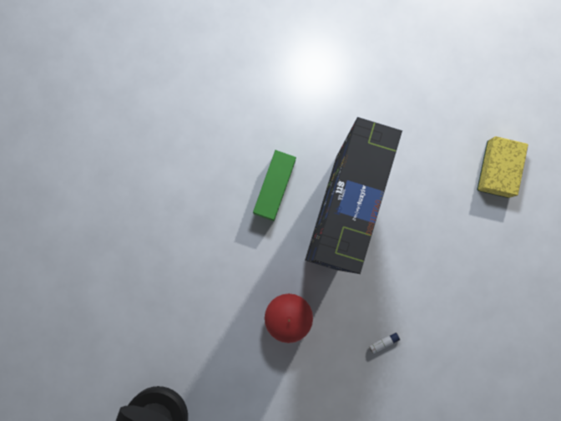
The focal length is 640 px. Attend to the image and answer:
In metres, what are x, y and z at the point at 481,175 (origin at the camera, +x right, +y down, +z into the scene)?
(0.336, -0.058, 1.058)

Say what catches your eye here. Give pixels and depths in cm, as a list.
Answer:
- sponge (502, 167): 103.0 cm
- box (354, 196): 76.5 cm
- battery (384, 342): 103.3 cm
- block (275, 185): 102.6 cm

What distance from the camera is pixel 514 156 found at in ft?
3.384

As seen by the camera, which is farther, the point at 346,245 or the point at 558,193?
the point at 558,193

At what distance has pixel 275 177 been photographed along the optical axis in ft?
3.369

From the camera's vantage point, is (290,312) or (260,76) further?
(260,76)

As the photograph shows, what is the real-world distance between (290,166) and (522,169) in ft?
1.238

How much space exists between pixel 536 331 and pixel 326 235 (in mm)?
498

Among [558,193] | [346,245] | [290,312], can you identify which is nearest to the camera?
[346,245]

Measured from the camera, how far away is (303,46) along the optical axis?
3.566 feet

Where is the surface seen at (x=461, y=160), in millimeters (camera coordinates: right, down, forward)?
(306, -84, 1071)

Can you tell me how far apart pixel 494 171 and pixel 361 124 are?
1.187 feet

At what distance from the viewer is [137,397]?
1008 millimetres

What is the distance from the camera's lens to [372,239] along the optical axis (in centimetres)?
106.1

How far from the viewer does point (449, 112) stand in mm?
1078

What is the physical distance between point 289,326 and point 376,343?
0.159 m

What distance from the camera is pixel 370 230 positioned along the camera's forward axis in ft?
2.500

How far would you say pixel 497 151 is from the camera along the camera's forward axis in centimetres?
103.2
